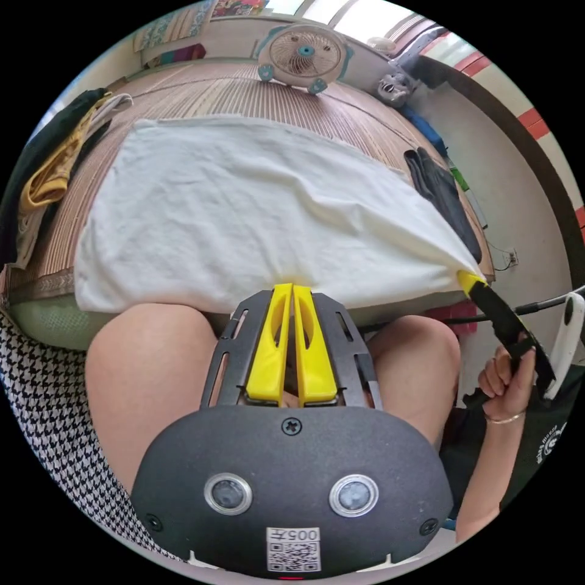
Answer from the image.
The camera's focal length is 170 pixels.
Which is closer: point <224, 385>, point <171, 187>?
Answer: point <224, 385>
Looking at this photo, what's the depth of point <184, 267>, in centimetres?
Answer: roughly 14.7 centimetres
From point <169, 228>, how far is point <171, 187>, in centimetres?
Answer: roughly 6.4 centimetres
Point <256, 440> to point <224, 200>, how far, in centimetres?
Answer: roughly 22.9 centimetres
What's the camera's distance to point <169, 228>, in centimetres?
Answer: roughly 15.9 centimetres
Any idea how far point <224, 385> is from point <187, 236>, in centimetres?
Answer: roughly 17.1 centimetres
